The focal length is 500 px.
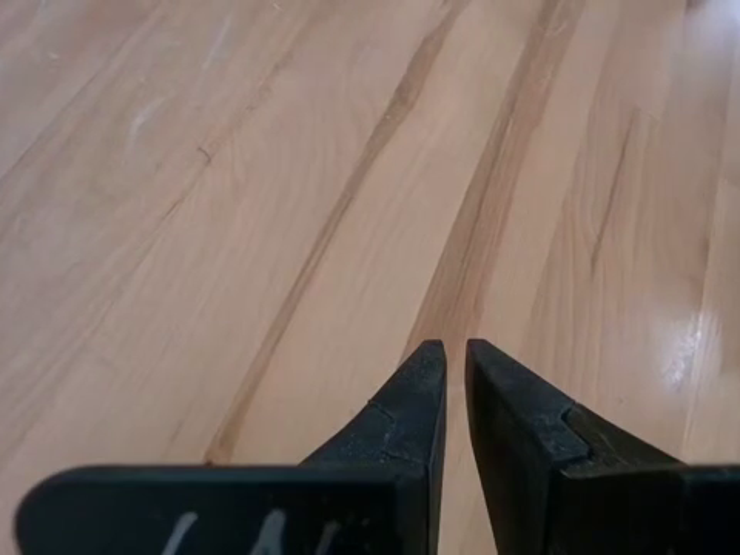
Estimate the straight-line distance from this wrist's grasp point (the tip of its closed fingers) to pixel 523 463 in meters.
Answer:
0.042

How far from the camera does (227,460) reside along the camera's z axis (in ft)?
0.515

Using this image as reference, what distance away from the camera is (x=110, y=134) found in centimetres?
17.4

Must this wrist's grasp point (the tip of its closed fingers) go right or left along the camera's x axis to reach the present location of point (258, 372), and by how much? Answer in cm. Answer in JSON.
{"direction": "left", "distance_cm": 5.6}

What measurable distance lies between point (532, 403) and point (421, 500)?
2.9cm

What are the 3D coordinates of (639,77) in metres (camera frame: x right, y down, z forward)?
(0.155, -0.115, 0.274)

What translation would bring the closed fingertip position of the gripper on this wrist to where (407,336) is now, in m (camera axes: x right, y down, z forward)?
(-0.005, 0.002, 0.079)

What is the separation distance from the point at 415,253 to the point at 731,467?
0.166 metres

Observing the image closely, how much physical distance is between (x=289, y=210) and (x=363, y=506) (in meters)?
0.159

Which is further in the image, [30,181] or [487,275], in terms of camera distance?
[487,275]

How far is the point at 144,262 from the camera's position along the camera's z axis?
0.166 metres

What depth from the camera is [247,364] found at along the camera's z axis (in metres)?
0.167

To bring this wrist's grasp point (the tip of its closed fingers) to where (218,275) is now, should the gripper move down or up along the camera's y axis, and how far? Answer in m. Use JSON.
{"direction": "up", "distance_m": 0.021}

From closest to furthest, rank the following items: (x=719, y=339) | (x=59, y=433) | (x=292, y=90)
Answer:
(x=59, y=433)
(x=292, y=90)
(x=719, y=339)

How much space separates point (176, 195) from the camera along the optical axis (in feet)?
0.576

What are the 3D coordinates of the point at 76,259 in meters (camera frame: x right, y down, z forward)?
(-0.090, -0.005, 0.160)

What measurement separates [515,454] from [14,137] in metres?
0.177

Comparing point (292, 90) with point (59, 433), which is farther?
point (292, 90)

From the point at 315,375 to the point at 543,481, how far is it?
121mm

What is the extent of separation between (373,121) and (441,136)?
1.23 inches

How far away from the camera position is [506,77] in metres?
0.240

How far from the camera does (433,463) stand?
66 mm

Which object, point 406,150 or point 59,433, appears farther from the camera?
point 406,150

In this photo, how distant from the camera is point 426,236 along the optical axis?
0.660ft

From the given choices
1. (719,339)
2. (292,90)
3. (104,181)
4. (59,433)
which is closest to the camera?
(59,433)

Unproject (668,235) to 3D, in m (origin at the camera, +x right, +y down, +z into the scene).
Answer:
(0.155, -0.022, 0.247)

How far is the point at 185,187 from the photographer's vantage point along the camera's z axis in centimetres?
17.7
